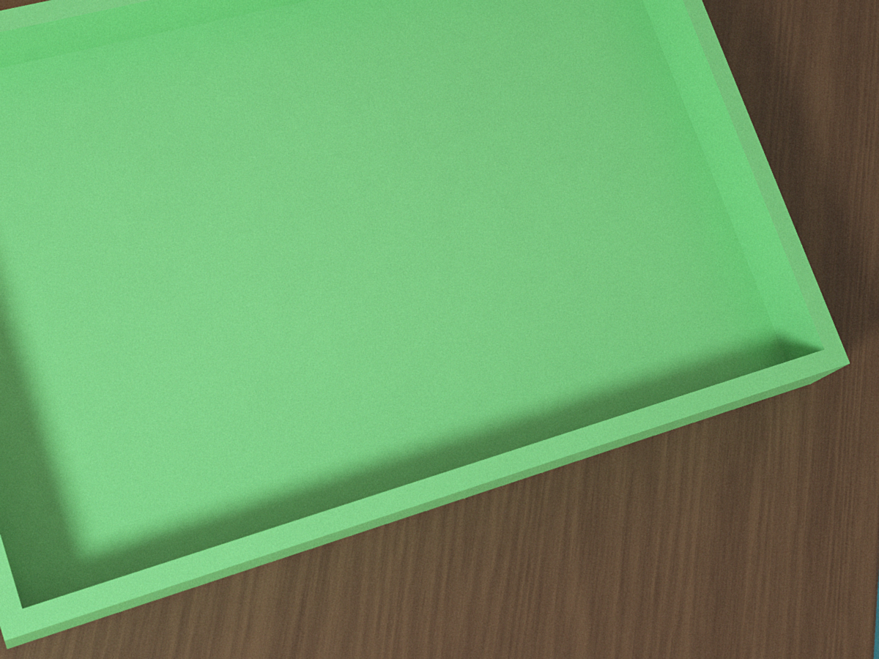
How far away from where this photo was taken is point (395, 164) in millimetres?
564

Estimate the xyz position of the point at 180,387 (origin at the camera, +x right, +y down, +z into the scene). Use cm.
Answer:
(-8.5, 1.9, 52.4)

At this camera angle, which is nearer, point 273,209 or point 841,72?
point 273,209

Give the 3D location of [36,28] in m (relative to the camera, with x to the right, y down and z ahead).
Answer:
(-0.132, -0.098, 0.521)

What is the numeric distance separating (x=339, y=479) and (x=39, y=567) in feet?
0.328

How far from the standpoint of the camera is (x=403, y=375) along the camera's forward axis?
1.782ft

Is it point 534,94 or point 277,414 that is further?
point 534,94

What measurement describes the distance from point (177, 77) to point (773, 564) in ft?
0.885

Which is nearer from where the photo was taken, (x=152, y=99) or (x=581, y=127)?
(x=152, y=99)

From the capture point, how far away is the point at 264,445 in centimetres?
52.6

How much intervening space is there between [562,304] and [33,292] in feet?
0.596

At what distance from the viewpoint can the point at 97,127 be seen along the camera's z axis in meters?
0.542

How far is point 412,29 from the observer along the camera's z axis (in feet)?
1.901

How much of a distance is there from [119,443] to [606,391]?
6.64 inches

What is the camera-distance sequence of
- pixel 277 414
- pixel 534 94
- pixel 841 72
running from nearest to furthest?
pixel 277 414
pixel 534 94
pixel 841 72

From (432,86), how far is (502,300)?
8.3 cm

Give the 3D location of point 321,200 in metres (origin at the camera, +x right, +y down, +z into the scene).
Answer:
(-0.041, -0.045, 0.553)

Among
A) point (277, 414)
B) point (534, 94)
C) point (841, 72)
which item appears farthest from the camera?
point (841, 72)

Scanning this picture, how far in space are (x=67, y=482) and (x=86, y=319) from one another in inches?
2.14

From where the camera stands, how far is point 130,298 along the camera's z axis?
52.9 cm

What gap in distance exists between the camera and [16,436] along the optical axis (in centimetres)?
50.8

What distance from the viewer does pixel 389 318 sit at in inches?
21.56

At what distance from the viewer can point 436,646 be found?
0.525 m
